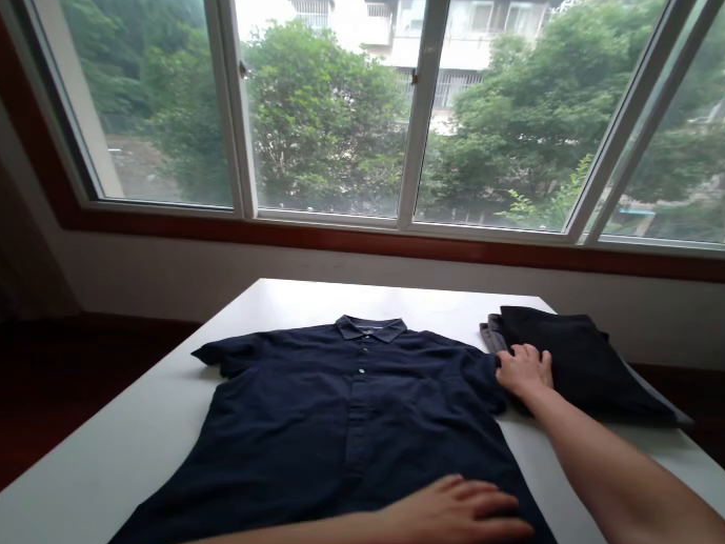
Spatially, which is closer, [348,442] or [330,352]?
[348,442]

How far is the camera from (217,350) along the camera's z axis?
635mm

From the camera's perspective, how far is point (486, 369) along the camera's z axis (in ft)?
1.953

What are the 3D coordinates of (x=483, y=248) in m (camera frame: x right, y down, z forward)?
(0.691, -0.174, 1.853)

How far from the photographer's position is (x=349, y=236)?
171.2cm

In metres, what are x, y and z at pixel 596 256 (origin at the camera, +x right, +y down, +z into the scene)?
(1.294, -0.113, 1.770)

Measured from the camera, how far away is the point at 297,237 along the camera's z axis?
1.760m

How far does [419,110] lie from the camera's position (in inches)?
46.92

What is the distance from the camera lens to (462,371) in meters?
0.596

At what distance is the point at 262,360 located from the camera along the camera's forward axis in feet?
2.071

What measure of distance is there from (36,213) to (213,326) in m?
1.572

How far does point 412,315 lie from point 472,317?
156mm

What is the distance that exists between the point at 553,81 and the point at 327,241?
8.973 metres

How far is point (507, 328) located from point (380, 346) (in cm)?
28.3

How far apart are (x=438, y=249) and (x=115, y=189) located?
5.676ft

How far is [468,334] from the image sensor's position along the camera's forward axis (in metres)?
0.751

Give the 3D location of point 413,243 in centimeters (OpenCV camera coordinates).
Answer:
(27.4, -19.9, 175.8)

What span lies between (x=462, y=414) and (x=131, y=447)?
1.543ft

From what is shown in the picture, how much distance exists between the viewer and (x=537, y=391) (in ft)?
1.536
